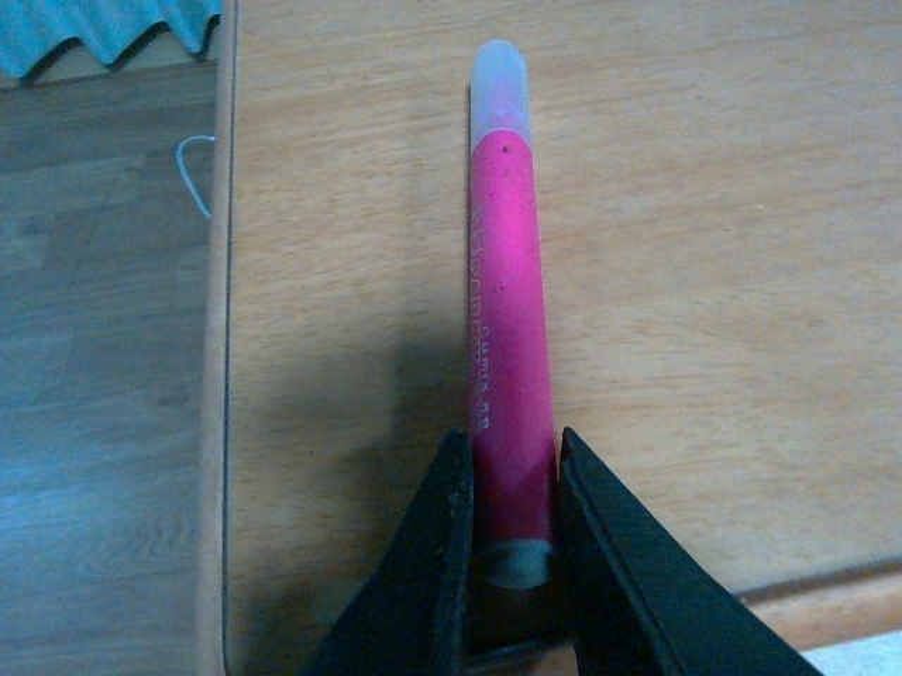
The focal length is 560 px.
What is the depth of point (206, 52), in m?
1.001
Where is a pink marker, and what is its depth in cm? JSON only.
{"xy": [512, 426], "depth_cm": 9.4}
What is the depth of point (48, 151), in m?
0.902
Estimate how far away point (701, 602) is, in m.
0.062
